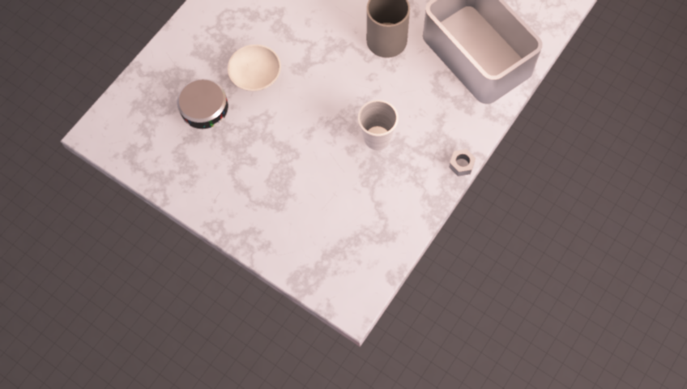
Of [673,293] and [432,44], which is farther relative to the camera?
[673,293]

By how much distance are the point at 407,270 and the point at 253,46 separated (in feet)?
1.604

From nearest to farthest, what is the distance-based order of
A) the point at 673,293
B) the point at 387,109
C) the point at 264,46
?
1. the point at 387,109
2. the point at 264,46
3. the point at 673,293

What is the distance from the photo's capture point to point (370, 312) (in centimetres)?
135.4

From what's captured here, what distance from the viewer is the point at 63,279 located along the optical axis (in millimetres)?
2318

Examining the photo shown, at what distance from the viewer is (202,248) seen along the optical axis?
2.343 m

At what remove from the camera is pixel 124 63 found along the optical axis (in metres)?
2.575

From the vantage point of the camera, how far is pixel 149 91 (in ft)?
4.975

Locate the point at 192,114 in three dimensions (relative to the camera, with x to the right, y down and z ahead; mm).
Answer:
(-258, -136, 1457)

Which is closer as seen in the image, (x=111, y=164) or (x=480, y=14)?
(x=111, y=164)

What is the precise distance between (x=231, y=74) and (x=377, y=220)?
371mm

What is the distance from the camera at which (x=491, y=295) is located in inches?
89.56

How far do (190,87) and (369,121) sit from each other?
0.315m

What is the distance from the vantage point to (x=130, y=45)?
8.525 ft

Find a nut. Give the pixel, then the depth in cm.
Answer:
[466,156], 144.1 cm

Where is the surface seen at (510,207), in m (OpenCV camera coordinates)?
(0.465, 0.037, 2.369)

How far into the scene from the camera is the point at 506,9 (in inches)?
57.79

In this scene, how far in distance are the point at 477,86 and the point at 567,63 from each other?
3.880ft

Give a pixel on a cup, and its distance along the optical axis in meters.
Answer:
(377, 122), 1.466 meters
